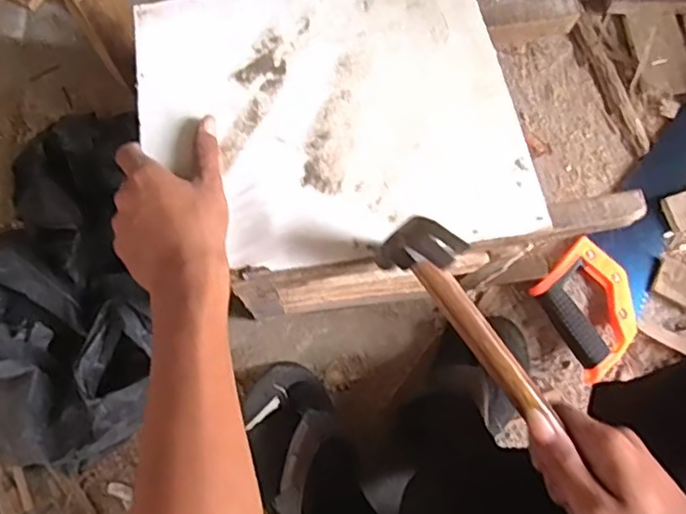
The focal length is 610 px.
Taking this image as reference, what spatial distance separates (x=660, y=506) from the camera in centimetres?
38.6

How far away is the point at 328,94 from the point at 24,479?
0.54 m

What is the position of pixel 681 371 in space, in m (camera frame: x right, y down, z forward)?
(0.290, 0.096, 0.544)

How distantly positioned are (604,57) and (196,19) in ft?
1.88

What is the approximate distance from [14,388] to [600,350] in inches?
25.05

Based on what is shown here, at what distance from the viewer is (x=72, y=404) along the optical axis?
0.66 metres

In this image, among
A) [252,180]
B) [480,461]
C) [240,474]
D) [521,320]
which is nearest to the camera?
[240,474]

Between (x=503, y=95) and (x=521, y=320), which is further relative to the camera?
(x=521, y=320)

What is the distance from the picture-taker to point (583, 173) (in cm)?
77.7

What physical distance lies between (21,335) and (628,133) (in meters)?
0.77

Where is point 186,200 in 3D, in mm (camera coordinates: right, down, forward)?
(-113, -42, 439)

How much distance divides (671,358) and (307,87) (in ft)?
1.79

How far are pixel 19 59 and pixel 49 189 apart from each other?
26.6 centimetres

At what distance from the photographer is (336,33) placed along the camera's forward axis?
1.723 ft

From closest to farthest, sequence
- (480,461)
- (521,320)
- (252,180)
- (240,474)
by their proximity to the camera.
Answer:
(240,474), (252,180), (480,461), (521,320)

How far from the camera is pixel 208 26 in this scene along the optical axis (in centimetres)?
52.4

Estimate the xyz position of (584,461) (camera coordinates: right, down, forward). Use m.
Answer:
(0.152, 0.127, 0.406)

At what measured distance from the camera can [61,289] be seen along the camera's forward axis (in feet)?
2.17

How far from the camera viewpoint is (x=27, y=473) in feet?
2.29

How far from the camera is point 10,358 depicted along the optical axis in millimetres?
657

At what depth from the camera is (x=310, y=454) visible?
667mm

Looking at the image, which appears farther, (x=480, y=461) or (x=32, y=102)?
(x=32, y=102)

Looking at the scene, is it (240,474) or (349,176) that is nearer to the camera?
(240,474)
